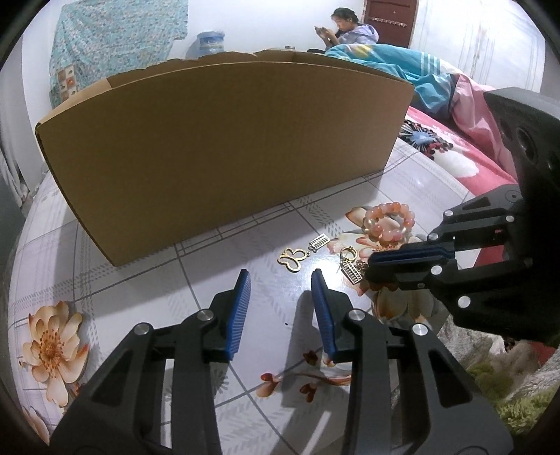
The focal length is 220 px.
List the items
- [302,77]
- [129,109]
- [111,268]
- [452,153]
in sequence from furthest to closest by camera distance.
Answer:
[452,153] → [111,268] → [302,77] → [129,109]

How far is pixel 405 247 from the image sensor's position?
0.423 ft

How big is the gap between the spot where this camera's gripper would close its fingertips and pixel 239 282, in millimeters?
31

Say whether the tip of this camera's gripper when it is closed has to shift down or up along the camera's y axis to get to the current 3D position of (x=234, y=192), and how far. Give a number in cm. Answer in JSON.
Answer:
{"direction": "up", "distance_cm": 5.6}

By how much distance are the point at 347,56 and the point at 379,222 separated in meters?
0.850

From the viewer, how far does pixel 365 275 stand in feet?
0.446

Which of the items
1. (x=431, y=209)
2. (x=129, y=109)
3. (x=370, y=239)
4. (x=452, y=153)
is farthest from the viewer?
(x=452, y=153)

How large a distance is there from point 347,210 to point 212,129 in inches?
5.25

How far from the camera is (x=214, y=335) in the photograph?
6.9 cm

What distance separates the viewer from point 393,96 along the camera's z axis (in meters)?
0.149

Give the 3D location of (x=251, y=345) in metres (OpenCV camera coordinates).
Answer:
(-0.017, 0.067, 0.105)

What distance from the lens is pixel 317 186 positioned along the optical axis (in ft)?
0.614

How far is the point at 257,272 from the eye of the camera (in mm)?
137

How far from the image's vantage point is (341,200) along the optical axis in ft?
0.641

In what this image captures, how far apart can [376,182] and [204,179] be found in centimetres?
18.4

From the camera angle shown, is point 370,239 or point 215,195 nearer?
point 215,195

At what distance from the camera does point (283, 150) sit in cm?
13.5

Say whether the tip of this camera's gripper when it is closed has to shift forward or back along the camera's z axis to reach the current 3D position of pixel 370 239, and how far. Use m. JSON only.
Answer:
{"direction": "forward", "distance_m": 0.036}

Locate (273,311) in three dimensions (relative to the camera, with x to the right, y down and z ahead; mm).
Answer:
(-5, 51, 120)

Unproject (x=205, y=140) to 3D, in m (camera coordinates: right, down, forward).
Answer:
(-0.039, -0.044, 0.101)

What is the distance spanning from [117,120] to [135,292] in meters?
0.106

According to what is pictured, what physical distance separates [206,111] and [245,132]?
1.06 inches

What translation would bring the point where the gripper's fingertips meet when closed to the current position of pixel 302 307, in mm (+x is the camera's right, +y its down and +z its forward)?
(13, 16, -7)

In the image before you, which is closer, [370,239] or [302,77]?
[302,77]

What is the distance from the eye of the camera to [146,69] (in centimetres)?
18.2

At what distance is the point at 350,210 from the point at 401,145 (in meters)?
0.180

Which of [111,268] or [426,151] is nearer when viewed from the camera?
[111,268]
